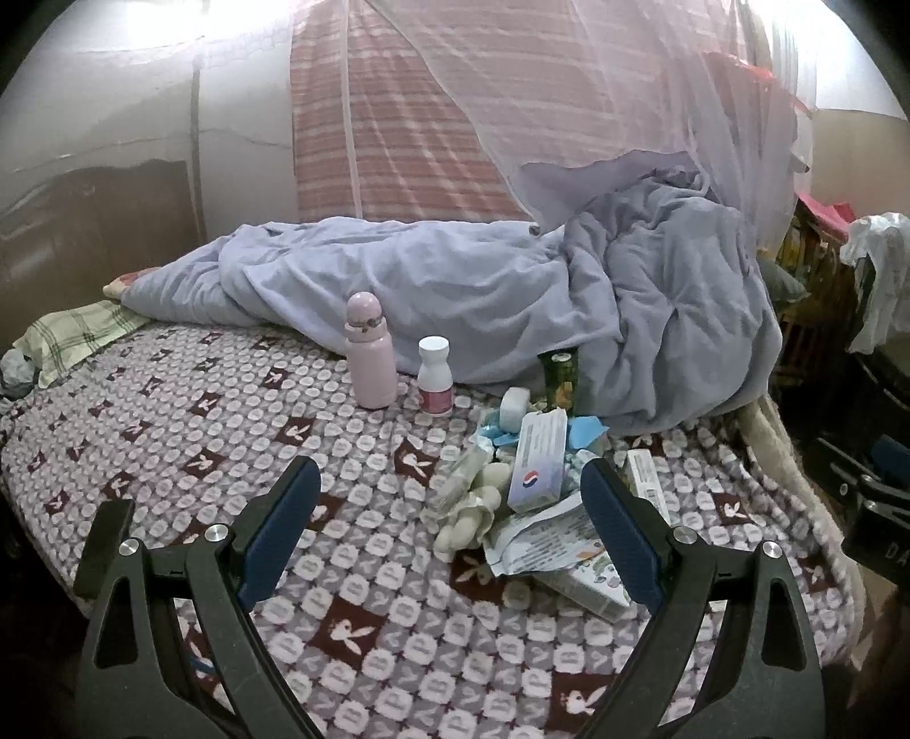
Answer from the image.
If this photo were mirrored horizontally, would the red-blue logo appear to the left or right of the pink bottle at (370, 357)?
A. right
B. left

B

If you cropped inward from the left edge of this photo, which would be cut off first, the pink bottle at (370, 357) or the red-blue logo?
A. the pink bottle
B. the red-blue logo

A

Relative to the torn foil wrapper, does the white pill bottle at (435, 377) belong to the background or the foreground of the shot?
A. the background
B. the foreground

A

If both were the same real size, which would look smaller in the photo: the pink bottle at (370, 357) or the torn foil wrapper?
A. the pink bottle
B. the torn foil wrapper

A

